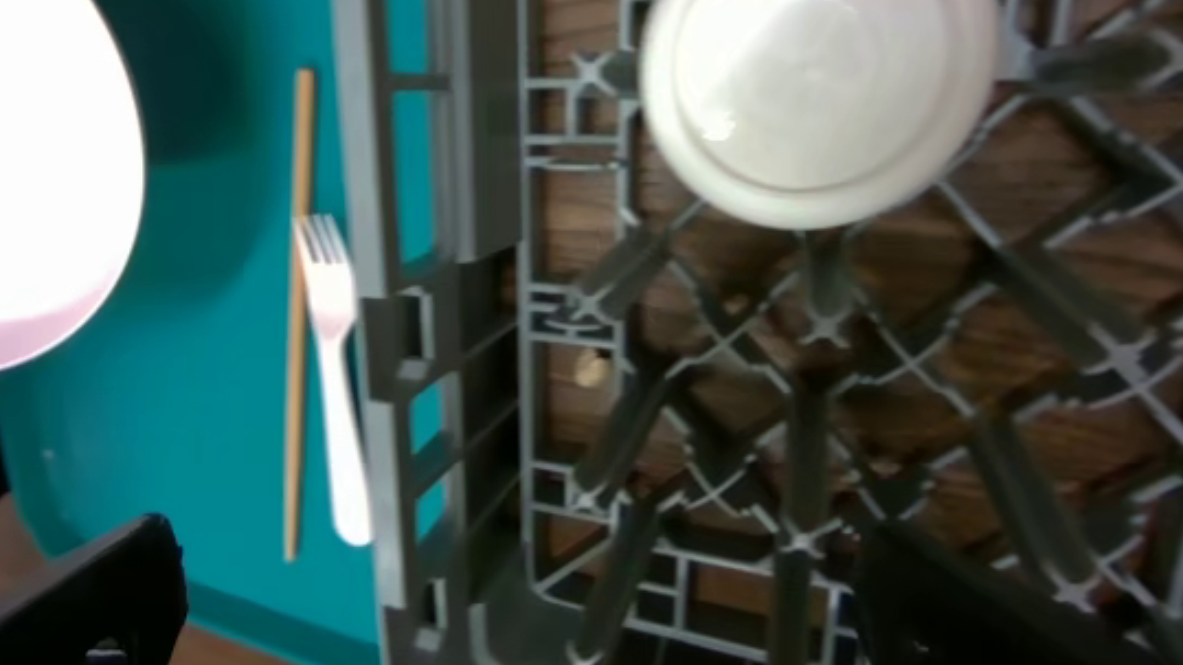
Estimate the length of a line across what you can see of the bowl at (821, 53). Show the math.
Actual size: about 5.6 cm
Edges: (639, 65), (995, 65)
Apparent size = 995 - 639 = 356 px
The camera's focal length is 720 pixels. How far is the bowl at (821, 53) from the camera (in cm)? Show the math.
Depth = focal length * actual size / apparent size = 720 * 5.6 / 356 = 11.3 cm
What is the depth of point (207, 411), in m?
0.363
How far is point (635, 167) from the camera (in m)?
0.244
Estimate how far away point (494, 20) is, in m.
0.216
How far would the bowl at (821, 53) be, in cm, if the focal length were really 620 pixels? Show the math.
Depth = focal length * actual size / apparent size = 620 * 5.6 / 356 = 9.8 cm
